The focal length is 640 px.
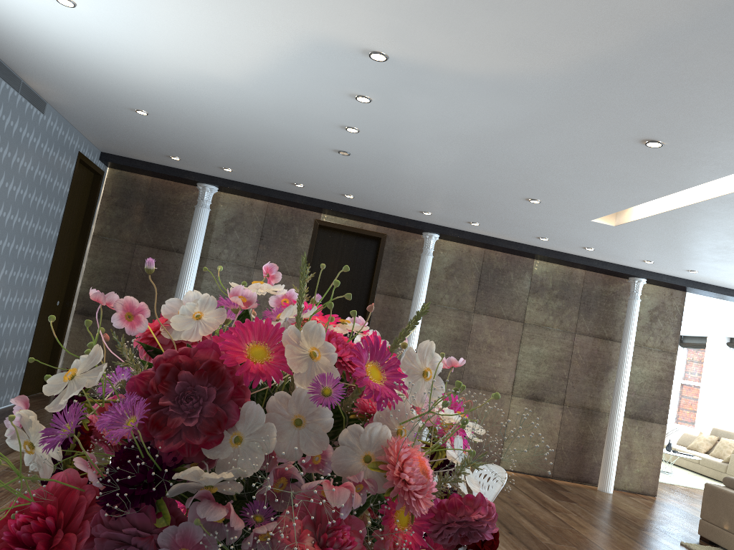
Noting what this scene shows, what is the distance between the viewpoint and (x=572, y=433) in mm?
8694

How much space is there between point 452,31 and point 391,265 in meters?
5.44

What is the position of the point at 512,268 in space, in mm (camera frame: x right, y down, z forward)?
(1998, -84, 8751)

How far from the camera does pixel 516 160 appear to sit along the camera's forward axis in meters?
5.01

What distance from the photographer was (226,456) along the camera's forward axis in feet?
1.83

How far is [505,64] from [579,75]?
0.40 meters

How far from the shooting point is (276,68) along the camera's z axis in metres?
4.12

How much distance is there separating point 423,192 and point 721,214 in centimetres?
273

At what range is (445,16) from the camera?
3.08 metres

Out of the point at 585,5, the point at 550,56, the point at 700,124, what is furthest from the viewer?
the point at 700,124

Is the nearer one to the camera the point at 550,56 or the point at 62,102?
the point at 550,56

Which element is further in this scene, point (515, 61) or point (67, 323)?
point (67, 323)

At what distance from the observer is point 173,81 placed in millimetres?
4752

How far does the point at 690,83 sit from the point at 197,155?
202 inches

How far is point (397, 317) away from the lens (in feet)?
27.9

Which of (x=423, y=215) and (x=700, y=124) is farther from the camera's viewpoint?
(x=423, y=215)

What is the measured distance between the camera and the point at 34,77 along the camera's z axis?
5.31 metres

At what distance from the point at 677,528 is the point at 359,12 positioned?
21.4 ft

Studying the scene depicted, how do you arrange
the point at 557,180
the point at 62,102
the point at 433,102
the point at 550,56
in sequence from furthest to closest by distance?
the point at 62,102
the point at 557,180
the point at 433,102
the point at 550,56

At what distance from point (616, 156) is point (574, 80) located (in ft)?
4.04

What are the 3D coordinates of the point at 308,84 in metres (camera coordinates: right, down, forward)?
(-0.39, -1.28, 4.29)

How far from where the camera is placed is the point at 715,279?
27.1ft

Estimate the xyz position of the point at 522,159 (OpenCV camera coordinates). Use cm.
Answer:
(121, -91, 497)
